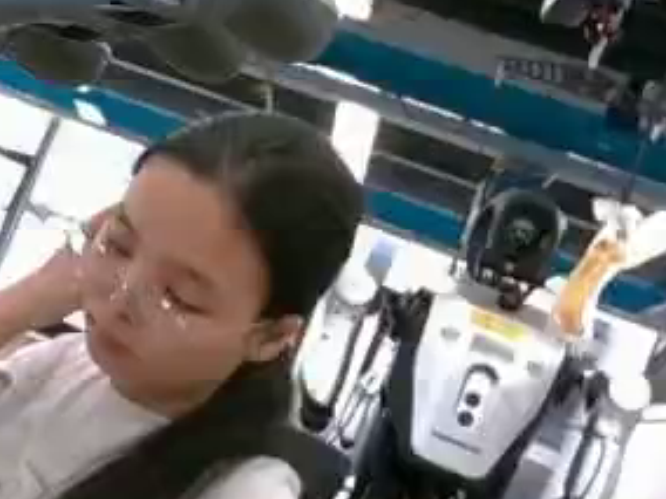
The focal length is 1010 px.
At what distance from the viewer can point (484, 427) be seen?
1.91 meters

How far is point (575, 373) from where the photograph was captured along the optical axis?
199.4 cm

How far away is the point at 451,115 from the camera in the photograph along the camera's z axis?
3.78 m

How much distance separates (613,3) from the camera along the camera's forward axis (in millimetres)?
2112

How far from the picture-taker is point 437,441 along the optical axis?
6.253ft

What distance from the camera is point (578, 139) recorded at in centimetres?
380.5

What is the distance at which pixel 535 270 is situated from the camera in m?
2.10

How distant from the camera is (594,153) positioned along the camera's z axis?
12.472 ft
